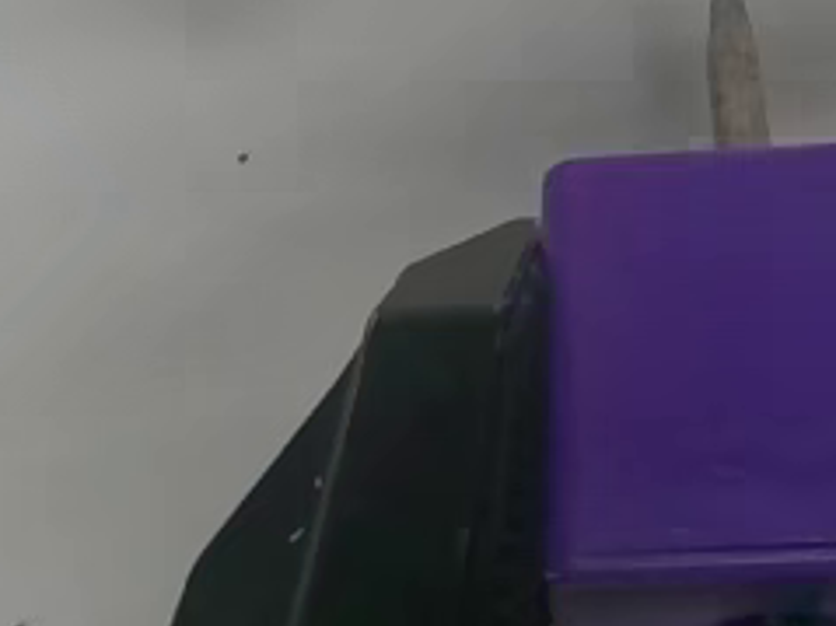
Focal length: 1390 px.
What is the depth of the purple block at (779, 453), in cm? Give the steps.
Physical span ≈ 2.9 cm
Endpoints: (765, 148), (787, 620)
Span in the image = √((787 - 765)² + (620 - 148)²) = 473 px
Depth = focal length × physical span / span in the image = 1390 × 2.9 / 473 = 8.5 cm
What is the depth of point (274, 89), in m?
0.13
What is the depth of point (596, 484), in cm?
8.0
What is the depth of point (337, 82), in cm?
13.1
